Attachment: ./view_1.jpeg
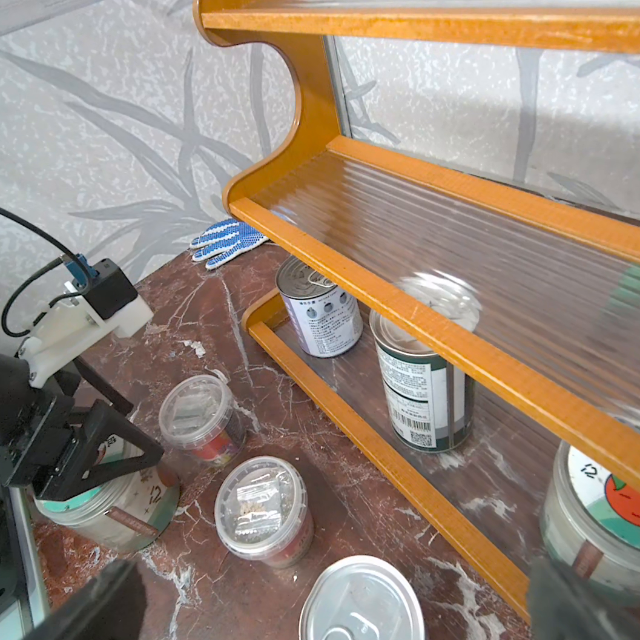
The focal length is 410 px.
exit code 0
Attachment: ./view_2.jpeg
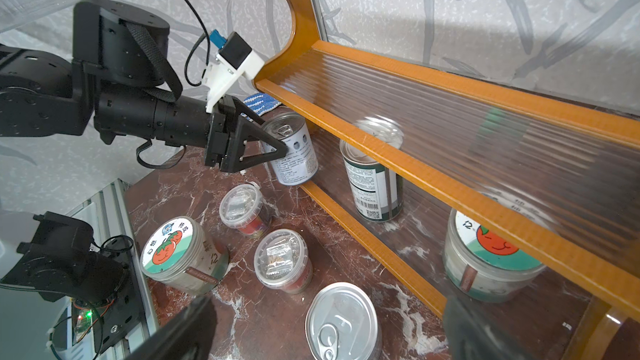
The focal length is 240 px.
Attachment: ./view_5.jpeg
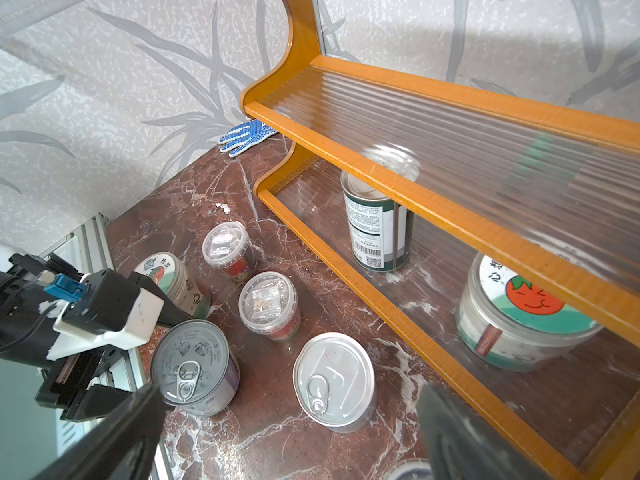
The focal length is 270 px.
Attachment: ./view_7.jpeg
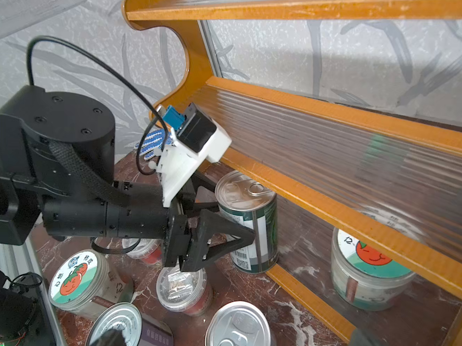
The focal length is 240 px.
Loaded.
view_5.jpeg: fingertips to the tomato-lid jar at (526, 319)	19.5 cm
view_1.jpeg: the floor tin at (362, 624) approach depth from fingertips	8.9 cm
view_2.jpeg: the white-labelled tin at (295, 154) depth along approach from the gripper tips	27.5 cm
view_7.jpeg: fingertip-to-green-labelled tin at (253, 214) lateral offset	1.8 cm to the right
